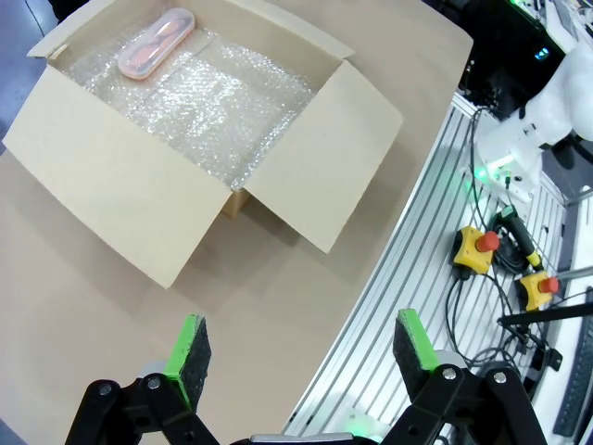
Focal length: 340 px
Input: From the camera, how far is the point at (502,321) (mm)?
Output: 606 millimetres
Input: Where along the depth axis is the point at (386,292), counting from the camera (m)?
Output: 0.615 metres
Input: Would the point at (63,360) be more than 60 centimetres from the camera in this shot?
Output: no
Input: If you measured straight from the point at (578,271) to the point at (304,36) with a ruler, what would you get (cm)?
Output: 87.2 centimetres
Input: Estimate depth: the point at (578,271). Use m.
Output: 0.664 metres
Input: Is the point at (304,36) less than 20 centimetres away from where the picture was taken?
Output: no
